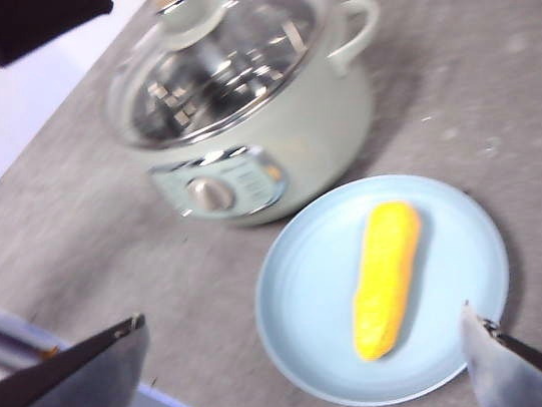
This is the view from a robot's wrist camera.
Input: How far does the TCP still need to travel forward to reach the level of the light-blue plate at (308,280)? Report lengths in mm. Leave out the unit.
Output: 244
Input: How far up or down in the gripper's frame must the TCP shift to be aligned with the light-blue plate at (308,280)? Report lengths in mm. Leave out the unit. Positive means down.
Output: 106
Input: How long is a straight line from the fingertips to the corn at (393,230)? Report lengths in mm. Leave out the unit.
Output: 230
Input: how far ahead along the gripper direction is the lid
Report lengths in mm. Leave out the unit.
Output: 408
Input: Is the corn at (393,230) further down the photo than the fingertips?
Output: no
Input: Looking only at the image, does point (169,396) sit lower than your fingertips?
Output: yes
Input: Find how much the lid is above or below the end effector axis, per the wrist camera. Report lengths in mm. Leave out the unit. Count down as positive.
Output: -39
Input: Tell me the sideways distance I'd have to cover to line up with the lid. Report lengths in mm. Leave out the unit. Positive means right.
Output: -146
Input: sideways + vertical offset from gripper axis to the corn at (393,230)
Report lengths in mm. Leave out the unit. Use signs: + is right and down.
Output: [67, 48]
